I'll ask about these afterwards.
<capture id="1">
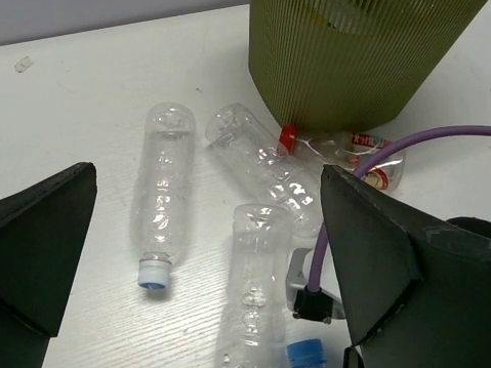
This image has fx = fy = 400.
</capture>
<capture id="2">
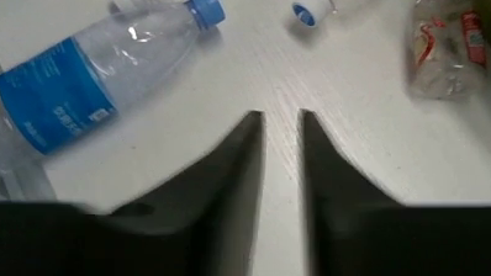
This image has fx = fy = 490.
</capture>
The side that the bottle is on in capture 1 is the left.
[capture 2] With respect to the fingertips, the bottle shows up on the left side of the frame.
